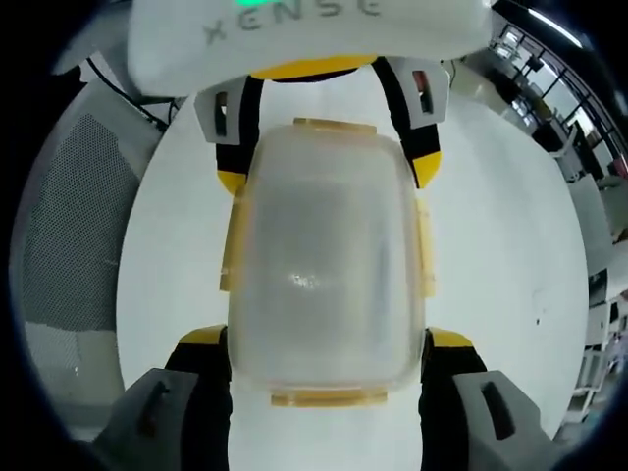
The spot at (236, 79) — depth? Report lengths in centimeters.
Approx. 6.3 cm
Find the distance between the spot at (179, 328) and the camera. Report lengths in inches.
Approx. 5.8 in
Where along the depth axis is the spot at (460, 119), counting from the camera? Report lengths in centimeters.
Approx. 28.1 cm
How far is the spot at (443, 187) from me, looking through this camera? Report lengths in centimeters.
Approx. 21.9 cm
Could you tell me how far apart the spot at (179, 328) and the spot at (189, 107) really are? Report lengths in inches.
Approx. 12.3 in
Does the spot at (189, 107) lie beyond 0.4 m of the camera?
No
